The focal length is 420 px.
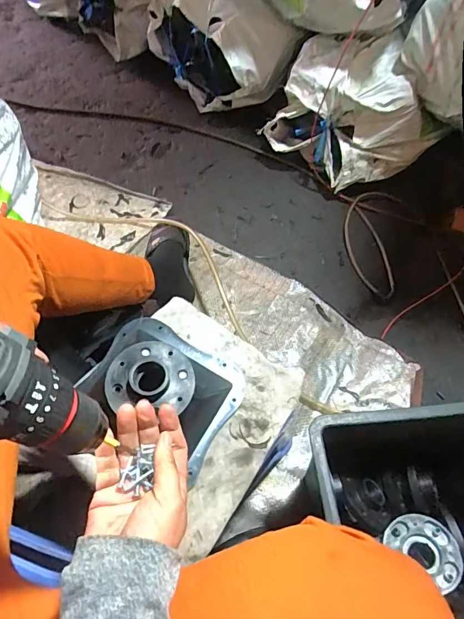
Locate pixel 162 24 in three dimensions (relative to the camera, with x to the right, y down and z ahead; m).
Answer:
(-0.195, -0.803, 1.178)

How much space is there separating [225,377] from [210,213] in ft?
1.931

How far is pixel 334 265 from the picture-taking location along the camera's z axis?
99.0 centimetres

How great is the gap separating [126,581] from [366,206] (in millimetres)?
985

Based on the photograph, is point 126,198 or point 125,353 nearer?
point 125,353

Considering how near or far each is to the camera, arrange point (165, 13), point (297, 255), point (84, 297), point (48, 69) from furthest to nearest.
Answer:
point (48, 69) → point (165, 13) → point (297, 255) → point (84, 297)

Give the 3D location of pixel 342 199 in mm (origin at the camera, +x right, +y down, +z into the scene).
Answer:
(281, -278, 1060)

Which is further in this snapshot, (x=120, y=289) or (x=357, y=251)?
(x=357, y=251)

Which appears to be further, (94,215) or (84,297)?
(94,215)

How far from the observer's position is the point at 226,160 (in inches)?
44.78

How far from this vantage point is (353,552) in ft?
1.076

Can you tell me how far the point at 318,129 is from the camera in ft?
3.288

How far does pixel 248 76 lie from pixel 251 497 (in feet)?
3.203

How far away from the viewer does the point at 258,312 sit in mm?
892

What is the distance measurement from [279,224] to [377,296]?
0.294 metres

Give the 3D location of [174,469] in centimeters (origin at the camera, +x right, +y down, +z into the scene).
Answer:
(-4.6, 12.7, 33.0)

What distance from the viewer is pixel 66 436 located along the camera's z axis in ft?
0.849

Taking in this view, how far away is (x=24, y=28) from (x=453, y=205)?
152.5 centimetres

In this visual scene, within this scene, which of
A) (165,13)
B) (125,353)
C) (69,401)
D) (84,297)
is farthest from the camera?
(165,13)

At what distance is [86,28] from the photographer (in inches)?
54.35

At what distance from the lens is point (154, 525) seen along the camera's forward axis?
301mm

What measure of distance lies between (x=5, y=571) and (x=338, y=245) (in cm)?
87.7

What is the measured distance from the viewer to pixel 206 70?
1.130 metres
